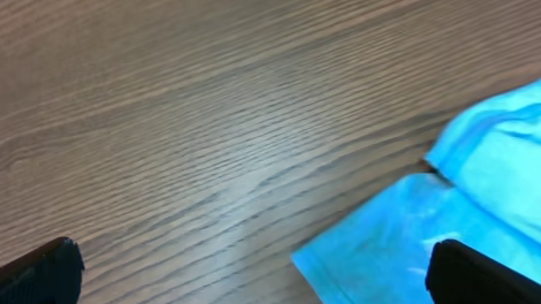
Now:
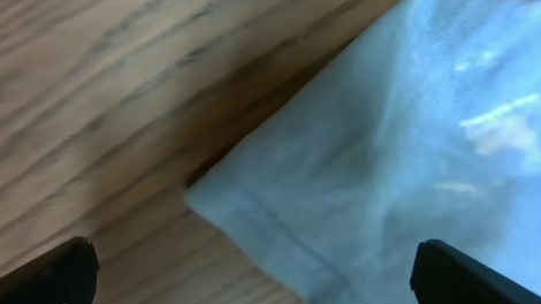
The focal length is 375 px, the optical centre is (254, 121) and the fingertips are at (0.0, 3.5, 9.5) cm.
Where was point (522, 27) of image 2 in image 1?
[442, 200]
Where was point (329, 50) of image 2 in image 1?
[361, 199]
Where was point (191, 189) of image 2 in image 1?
[294, 253]
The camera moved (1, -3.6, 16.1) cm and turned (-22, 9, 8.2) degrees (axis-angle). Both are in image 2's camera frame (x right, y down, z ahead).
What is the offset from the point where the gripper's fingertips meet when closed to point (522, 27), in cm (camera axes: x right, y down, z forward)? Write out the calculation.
In image 1: (442, 200)
Lens distortion: small
Without the rotation = (442, 200) rotated by (22, -9, -8.2) degrees = (372, 32)
Disparity in x = 372 - 522 = -150 px
Pixels from centre = 372 - 254 = 118 px
Depth = (focal length * move right - pixels from centre * move ahead) / disparity = (375 * 1 - 118 * 16.1) / (-150) = (375 - 1899.8) / (-150) = -1524.8 / (-150) = 10.2 cm
Right of the camera = (x - centre x) * depth / focal length = (522 - 254) * 10.2 / 375 = 7.3 cm
Down from the camera = (y - centre y) * depth / focal length = (27 - 121) * 10.2 / 375 = -2.6 cm
Offset = (right, down, depth) - fingertips = (7.3, -2.6, 10.2) - (0.0, 3.5, 9.5) = (7.3, -6.1, 0.7) cm
Between the fingers? no
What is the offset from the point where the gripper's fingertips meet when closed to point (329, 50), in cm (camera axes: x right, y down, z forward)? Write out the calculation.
In image 1: (361, 199)
Lens distortion: small
Without the rotation = (361, 199) rotated by (22, -9, -8.2) degrees = (299, 42)
Disparity in x = 299 - 329 = -30 px
Pixels from centre = 299 - 254 = 45 px
Depth = (focal length * move right - pixels from centre * move ahead) / disparity = (375 * 1 - 45 * 16.1) / (-30) = (375 - 724.5) / (-30) = -349.5 / (-30) = 11.7 cm
Right of the camera = (x - centre x) * depth / focal length = (329 - 254) * 11.7 / 375 = 2.3 cm
Down from the camera = (y - centre y) * depth / focal length = (50 - 121) * 11.7 / 375 = -2.2 cm
Offset = (right, down, depth) - fingertips = (2.3, -2.2, 11.7) - (0.0, 3.5, 9.5) = (2.3, -5.7, 2.2) cm
Between the fingers? no
